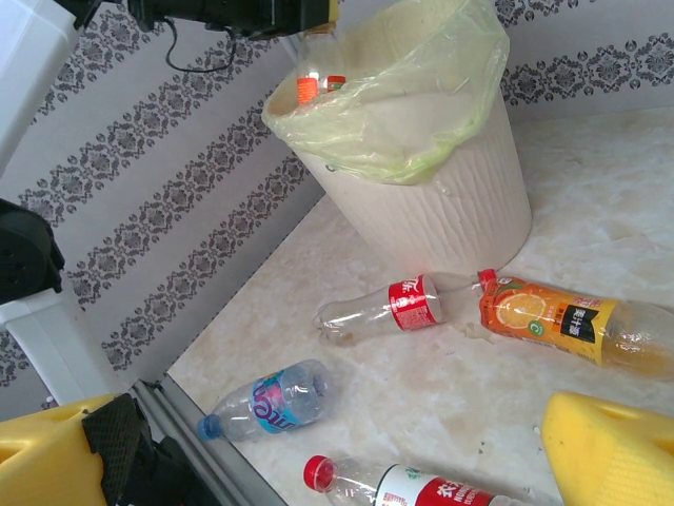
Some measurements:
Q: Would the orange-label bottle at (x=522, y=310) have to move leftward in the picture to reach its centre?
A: yes
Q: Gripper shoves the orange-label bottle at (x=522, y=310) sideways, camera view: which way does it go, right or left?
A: right
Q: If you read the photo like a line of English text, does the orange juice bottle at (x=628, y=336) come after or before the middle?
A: after
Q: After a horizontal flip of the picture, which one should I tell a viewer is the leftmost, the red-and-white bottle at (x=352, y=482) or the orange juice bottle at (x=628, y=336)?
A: the orange juice bottle
